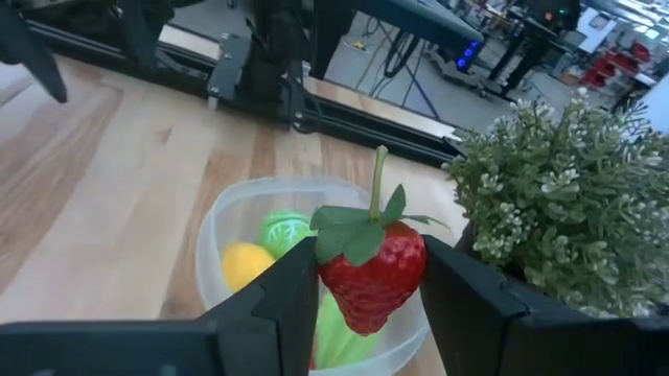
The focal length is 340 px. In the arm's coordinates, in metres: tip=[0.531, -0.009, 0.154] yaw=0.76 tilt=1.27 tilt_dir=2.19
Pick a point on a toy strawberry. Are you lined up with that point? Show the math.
Toy strawberry: at (370, 249)
Where the gripper would land if lowered straight down: (368, 247)
Error right in the image ~ -0.008 m
Error up in the image ~ -0.014 m
Image right, in the arm's axes = (cos(yaw), sin(yaw)) = (cos(0.76), sin(0.76)) = (0.725, 0.689)
Image up, in the arm's axes = (-sin(yaw), cos(yaw)) = (-0.689, 0.725)
Move = error right * image right + error up * image up = -0.008 * (0.725, 0.689) + (-0.014) * (-0.689, 0.725) = (0.004, -0.016) m
Target = tip + move = (0.531, -0.009) + (0.004, -0.016) = (0.535, -0.025) m
Length of the move = sqrt(0.004**2 + (-0.016)**2) = 0.016 m
Lined up (within 0.02 m)? 0.016 < 0.02, so yes
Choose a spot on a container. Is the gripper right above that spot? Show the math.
Container: at (254, 197)
Where the gripper would land if lowered straight down: (368, 247)
Error right in the image ~ -0.029 m
Error up in the image ~ 0.141 m
Image right, in the arm's axes = (cos(yaw), sin(yaw)) = (cos(0.76), sin(0.76)) = (0.725, 0.689)
Image up, in the arm's axes = (-sin(yaw), cos(yaw)) = (-0.689, 0.725)
Move = error right * image right + error up * image up = -0.029 * (0.725, 0.689) + 0.141 * (-0.689, 0.725) = (-0.118, 0.082) m
Target = tip + move = (0.531, -0.009) + (-0.118, 0.082) = (0.413, 0.073) m
Length of the move = sqrt((-0.118)**2 + 0.082**2) = 0.144 m
Lined up (within 0.02 m)? 0.144 >= 0.02, so no
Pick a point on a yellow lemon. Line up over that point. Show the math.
Yellow lemon: at (247, 260)
Where the gripper would land if lowered straight down: (368, 247)
Error right in the image ~ -0.022 m
Error up in the image ~ 0.075 m (as if seen from straight overhead; perspective puts the point's pixel below the landing spot)
Image right, in the arm's axes = (cos(yaw), sin(yaw)) = (cos(0.76), sin(0.76)) = (0.725, 0.689)
Image up, in the arm's axes = (-sin(yaw), cos(yaw)) = (-0.689, 0.725)
Move = error right * image right + error up * image up = -0.022 * (0.725, 0.689) + 0.075 * (-0.689, 0.725) = (-0.068, 0.039) m
Target = tip + move = (0.531, -0.009) + (-0.068, 0.039) = (0.463, 0.030) m
Length of the move = sqrt((-0.068)**2 + 0.039**2) = 0.078 m
Lined up to begin with (within 0.02 m)? 0.078 >= 0.02, so no
